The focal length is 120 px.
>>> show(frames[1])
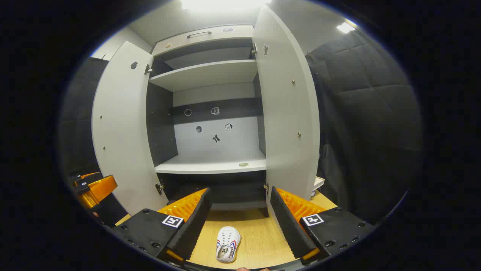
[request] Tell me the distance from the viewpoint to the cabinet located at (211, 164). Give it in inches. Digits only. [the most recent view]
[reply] 17.7
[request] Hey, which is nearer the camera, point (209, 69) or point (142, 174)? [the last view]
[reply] point (142, 174)
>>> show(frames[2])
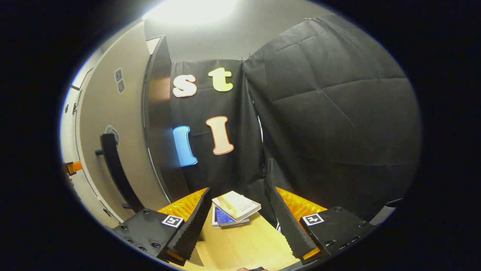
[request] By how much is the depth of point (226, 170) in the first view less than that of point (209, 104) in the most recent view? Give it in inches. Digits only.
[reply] 16.8
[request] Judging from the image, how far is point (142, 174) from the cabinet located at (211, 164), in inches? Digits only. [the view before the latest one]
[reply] 11.1
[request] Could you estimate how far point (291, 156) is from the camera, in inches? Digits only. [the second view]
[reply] 25.9
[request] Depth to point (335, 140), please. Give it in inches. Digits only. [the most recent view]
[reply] 15.4
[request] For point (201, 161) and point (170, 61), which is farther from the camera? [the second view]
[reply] point (201, 161)
